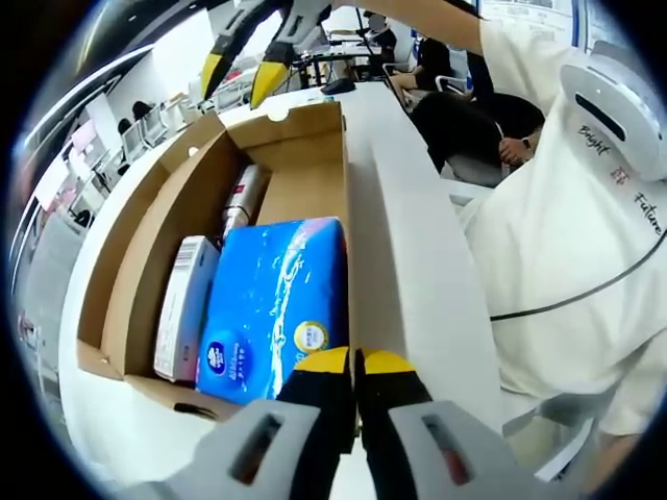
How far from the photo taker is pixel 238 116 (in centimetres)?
49.9

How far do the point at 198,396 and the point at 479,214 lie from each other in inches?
13.10

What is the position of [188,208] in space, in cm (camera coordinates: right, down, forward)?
(-15.0, -4.4, 16.4)

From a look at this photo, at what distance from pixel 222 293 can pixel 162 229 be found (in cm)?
8.1

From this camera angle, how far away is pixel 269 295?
0.127 metres

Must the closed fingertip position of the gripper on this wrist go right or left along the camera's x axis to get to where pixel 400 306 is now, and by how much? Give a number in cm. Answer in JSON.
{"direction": "right", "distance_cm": 4.7}

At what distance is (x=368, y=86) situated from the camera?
50.3 centimetres

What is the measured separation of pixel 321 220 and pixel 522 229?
0.665 feet

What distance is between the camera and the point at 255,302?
12.5 cm

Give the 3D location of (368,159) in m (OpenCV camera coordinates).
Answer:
(0.029, -0.132, 0.284)

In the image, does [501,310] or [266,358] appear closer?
[266,358]

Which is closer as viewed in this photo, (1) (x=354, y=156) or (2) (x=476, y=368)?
(2) (x=476, y=368)

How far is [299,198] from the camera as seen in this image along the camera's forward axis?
9.77 inches

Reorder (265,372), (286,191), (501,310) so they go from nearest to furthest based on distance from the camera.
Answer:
(265,372), (501,310), (286,191)

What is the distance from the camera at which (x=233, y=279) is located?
0.136m

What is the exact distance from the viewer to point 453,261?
0.192 m

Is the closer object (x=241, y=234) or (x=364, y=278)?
(x=241, y=234)

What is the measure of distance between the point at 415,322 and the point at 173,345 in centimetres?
18.4

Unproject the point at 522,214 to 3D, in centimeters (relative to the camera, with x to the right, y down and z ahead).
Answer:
(19.1, -4.5, 18.1)

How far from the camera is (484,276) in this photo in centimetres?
19.8

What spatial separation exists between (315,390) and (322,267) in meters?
0.080

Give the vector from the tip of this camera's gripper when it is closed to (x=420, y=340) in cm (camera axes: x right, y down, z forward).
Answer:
(6.1, 1.7, 3.5)

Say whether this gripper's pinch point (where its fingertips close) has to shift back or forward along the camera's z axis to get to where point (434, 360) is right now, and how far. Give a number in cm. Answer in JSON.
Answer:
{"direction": "forward", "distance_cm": 2.5}

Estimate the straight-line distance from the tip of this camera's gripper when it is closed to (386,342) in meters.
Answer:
0.053

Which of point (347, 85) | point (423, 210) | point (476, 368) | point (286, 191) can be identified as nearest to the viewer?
point (476, 368)

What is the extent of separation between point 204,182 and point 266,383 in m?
0.201

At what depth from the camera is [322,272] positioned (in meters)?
0.134
